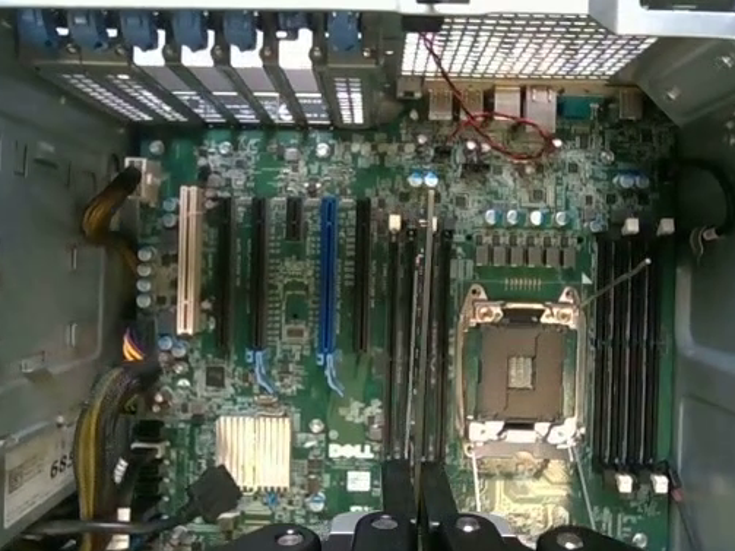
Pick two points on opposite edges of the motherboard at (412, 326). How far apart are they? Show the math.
True size ≈ 31.0 cm
Opposite edges: (154, 334), (672, 319)
Apparent size = √((672 - 154)² + (334 - 319)²) = 518 px
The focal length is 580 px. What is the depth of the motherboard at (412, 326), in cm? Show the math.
Depth = focal length · true size / apparent size = 580 · 31.0 / 518 = 34.7 cm
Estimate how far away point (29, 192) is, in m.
0.252
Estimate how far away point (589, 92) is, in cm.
32.4
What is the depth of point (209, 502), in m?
0.293
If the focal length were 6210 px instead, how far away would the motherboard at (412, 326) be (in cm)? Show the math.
Depth = focal length · true size / apparent size = 6210 · 31.0 / 518 = 371.6 cm
